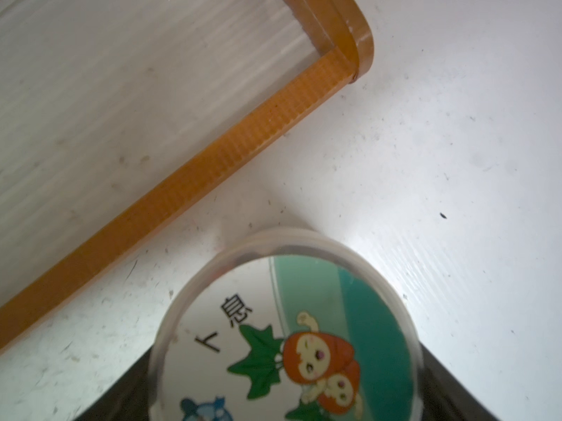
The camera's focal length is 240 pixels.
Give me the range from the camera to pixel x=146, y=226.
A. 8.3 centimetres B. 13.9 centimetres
B.
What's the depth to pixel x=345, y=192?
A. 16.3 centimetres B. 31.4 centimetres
A.
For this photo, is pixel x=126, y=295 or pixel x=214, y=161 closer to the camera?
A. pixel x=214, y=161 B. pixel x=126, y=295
A.
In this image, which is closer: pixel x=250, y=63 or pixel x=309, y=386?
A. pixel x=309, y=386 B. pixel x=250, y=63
A.
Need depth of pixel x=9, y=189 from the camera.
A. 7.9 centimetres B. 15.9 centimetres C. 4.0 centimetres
B.
